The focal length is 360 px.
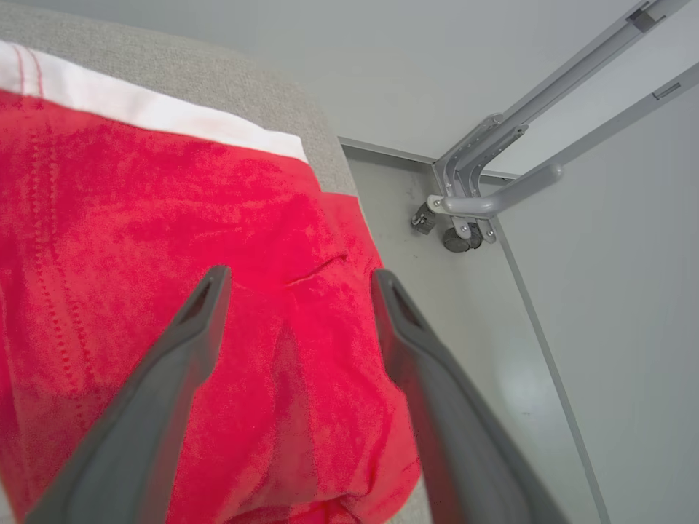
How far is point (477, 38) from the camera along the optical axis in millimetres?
585

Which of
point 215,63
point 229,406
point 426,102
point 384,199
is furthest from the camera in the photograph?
point 384,199

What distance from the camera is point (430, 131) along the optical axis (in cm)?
77.4

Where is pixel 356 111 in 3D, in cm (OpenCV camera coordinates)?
(1.2, -28.9, 68.6)

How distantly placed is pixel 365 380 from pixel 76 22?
248mm

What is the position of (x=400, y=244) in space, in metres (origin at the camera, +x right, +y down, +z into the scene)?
(0.102, -0.036, 0.748)

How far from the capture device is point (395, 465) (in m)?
0.163

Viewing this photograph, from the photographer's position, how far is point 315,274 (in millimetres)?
176

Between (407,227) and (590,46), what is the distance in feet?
1.421

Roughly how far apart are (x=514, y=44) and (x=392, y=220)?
0.361 meters

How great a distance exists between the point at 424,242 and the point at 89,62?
0.683 m

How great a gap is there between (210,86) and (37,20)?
0.313 feet

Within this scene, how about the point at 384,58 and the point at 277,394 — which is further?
the point at 384,58

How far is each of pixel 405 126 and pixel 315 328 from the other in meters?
0.666

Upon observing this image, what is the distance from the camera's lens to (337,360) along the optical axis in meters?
0.162

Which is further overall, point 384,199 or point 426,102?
point 384,199

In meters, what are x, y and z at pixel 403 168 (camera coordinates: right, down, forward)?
(0.120, -0.212, 0.822)

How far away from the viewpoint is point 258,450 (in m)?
0.131

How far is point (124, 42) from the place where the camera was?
189mm

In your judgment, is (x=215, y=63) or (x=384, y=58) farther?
(x=384, y=58)

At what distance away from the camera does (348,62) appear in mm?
578

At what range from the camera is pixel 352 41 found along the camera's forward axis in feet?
1.785

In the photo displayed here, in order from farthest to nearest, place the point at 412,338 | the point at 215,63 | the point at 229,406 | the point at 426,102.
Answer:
the point at 426,102, the point at 215,63, the point at 229,406, the point at 412,338
